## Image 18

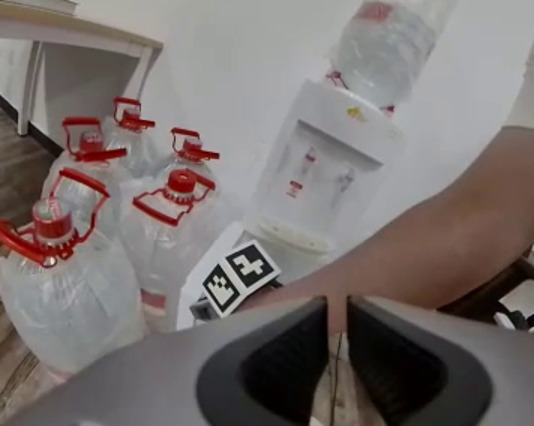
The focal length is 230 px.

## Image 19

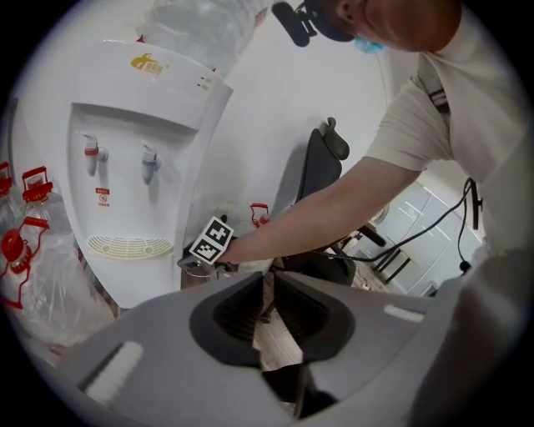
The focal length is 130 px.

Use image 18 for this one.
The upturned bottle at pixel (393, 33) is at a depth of 39.5 cm.
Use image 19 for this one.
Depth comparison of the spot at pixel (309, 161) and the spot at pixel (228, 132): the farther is the spot at pixel (309, 161).
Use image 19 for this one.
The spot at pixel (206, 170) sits 50.8 cm from the camera.
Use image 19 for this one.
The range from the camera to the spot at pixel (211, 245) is 27.3 cm.
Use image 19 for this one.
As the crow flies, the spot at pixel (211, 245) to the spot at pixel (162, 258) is 17.3 cm.
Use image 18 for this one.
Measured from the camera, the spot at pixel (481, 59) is 49.5 cm away.
